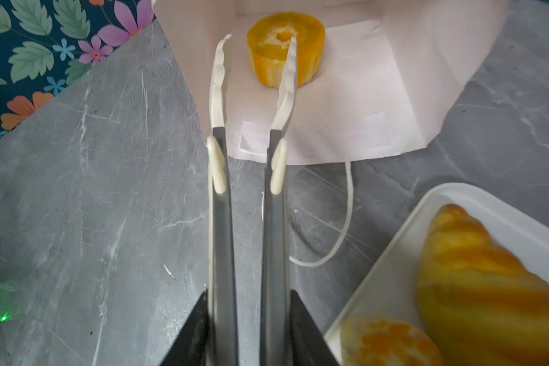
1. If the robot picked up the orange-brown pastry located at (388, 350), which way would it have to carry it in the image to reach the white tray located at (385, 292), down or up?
Up
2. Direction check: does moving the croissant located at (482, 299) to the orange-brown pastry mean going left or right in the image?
Left
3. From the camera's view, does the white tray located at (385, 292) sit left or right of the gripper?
Right
